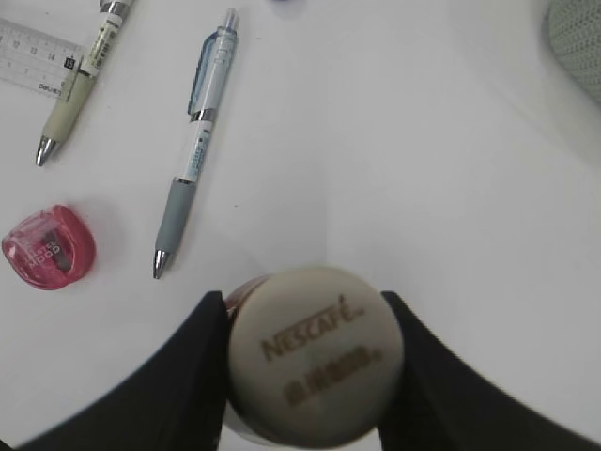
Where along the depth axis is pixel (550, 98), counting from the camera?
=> roughly 26.3 centimeters
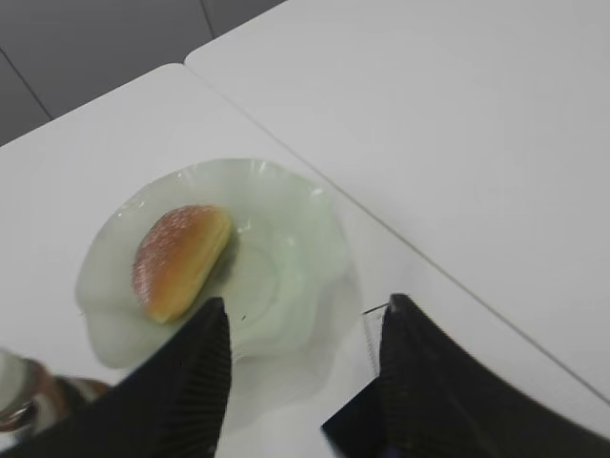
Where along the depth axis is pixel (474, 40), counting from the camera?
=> roughly 60.0 centimeters
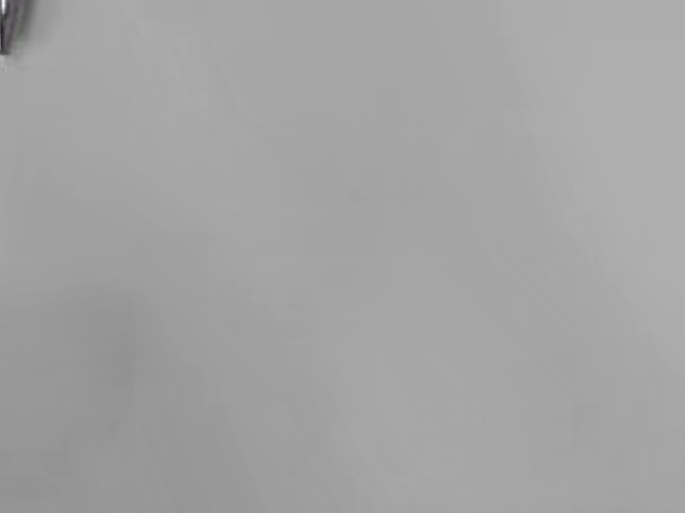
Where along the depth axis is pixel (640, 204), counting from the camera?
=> roughly 30.7 centimeters
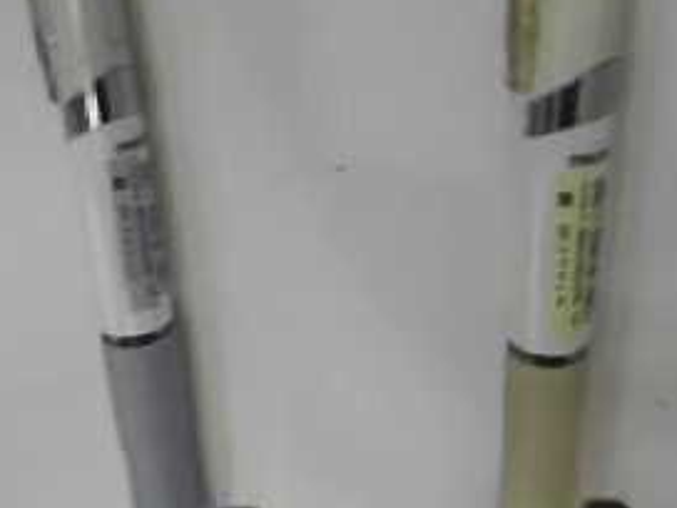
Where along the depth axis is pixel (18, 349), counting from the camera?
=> roughly 21.4 centimeters
